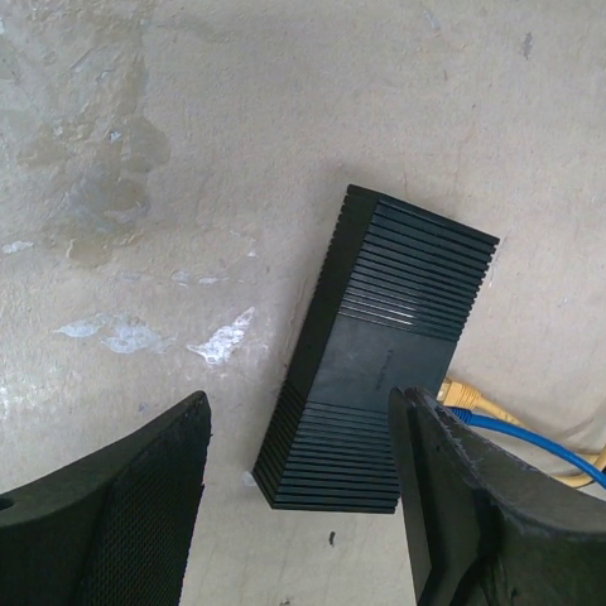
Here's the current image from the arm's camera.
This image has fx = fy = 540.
**Question:** Work out how long the switch near (376, 347) is.
**Answer:** 13.7 cm.

**Question:** the switch near (376, 347), width
**Answer:** 7.0 cm.

**Question:** I want to know how far the switch near (376, 347) is from the camera.
**Answer:** 22.9 cm.

